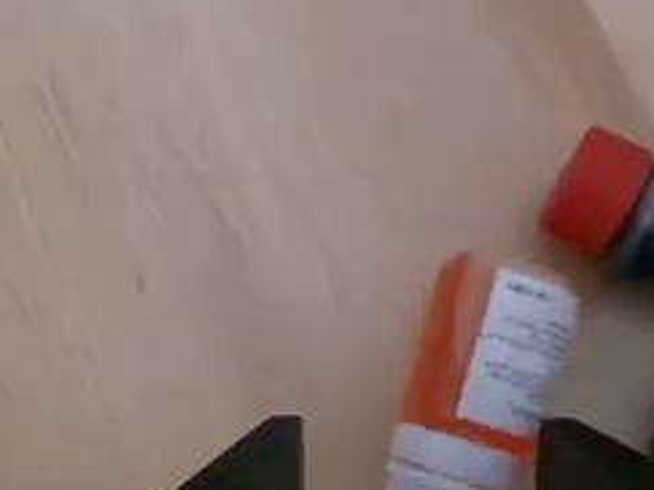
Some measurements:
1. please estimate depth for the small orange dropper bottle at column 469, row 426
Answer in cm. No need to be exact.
10
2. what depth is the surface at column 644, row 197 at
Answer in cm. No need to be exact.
11
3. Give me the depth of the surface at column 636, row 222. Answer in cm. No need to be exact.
11
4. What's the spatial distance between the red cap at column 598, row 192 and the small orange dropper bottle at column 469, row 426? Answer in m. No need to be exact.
0.04
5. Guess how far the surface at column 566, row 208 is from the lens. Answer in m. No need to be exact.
0.12
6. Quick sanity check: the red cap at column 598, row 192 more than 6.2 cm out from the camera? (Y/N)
Y
